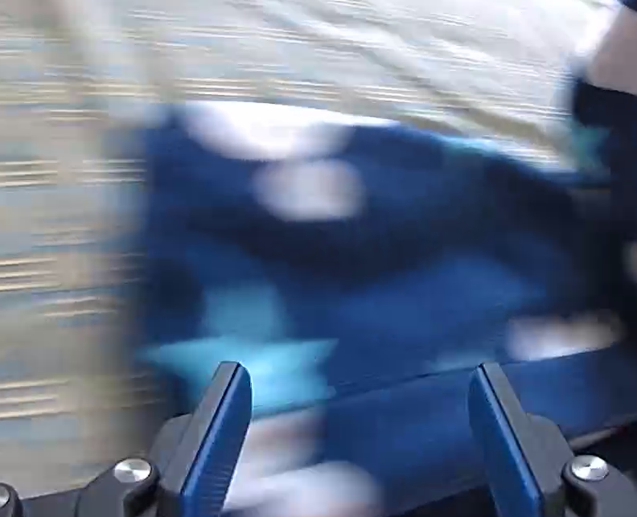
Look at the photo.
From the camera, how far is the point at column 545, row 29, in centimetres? Depth: 53 cm.
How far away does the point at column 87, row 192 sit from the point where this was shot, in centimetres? The point at column 87, row 192 sits about 23 cm away.
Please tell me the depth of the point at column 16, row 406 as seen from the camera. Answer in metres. Roughly 0.17 m from the viewpoint.
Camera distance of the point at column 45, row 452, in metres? 0.17 m or so.
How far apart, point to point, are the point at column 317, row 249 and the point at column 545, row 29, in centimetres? I'd say 50 cm.
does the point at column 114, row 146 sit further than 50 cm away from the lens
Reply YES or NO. NO.
